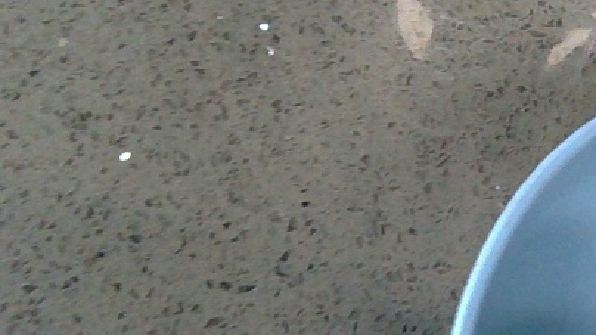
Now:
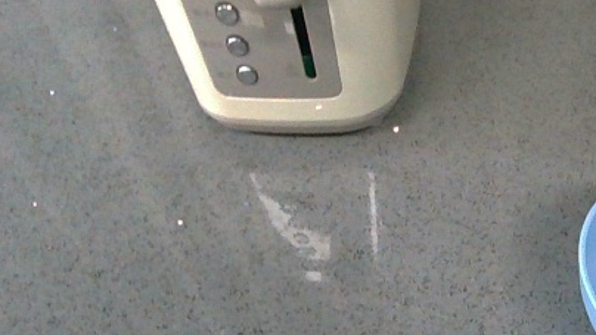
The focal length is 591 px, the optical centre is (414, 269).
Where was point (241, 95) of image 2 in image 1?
out of view
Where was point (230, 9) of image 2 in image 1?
out of view
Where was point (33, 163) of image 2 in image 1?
out of view
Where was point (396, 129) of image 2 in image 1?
out of view
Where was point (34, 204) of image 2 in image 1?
out of view
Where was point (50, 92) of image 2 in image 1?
out of view
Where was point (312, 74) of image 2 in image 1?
out of view
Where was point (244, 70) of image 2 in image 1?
out of view
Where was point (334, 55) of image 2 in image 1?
out of view
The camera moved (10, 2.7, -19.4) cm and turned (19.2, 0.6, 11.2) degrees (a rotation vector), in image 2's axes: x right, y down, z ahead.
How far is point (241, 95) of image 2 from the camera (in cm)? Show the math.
Same point in image 1: out of view, so can't triangulate
Depth by eye ≈ 38.1 cm
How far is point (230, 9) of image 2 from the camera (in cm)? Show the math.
Same point in image 1: out of view, so can't triangulate
Depth by eye ≈ 32.8 cm
